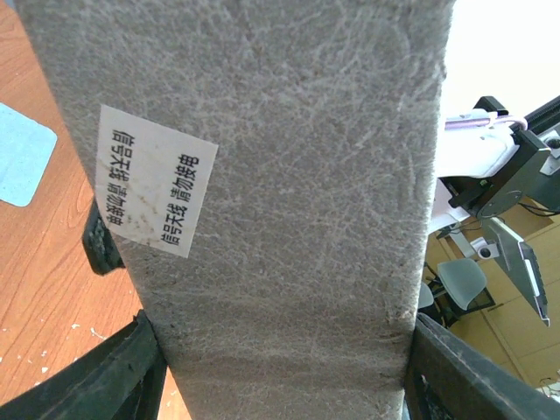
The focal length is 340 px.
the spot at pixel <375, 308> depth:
3.3in
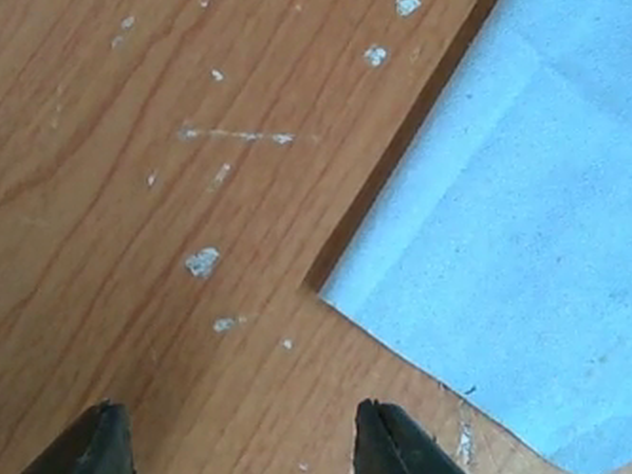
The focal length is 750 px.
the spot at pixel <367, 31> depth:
5.7in
